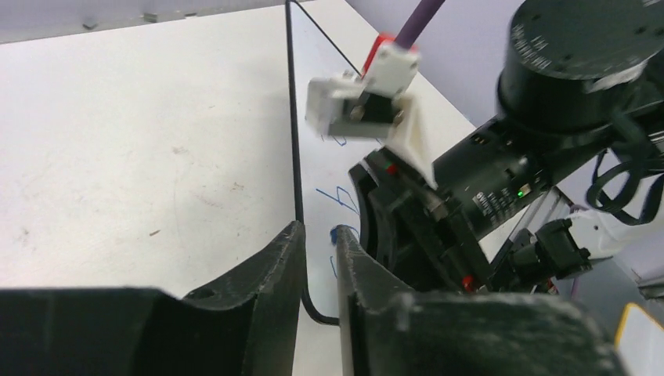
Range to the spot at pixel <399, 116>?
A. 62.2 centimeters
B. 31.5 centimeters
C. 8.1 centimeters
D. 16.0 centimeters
D.

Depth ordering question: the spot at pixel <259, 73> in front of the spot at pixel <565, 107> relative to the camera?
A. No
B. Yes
A.

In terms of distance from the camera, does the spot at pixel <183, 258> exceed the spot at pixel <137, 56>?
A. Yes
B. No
B.

